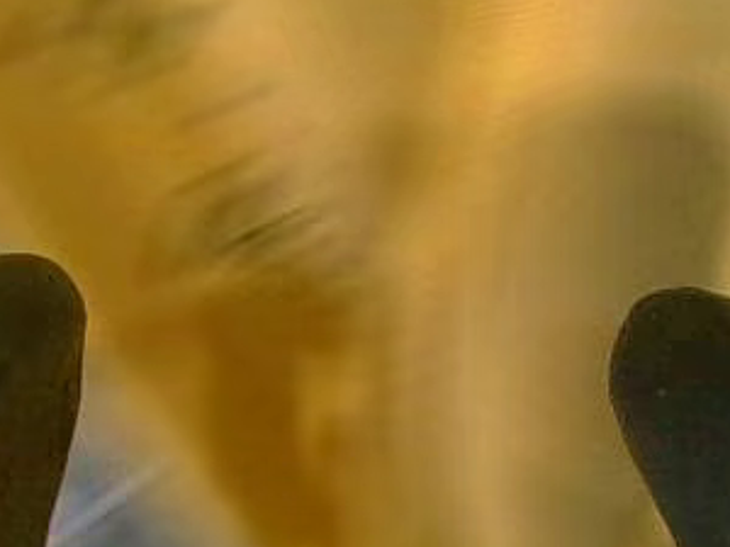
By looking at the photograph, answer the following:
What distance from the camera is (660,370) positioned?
0.096m

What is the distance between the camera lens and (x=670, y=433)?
9.3 cm

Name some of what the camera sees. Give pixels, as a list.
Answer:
- yellow cloth (480,42)

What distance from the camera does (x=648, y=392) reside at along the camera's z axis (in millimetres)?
98

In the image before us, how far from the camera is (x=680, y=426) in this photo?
0.092 metres

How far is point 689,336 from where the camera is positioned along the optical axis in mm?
93

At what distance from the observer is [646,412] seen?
9.8 cm
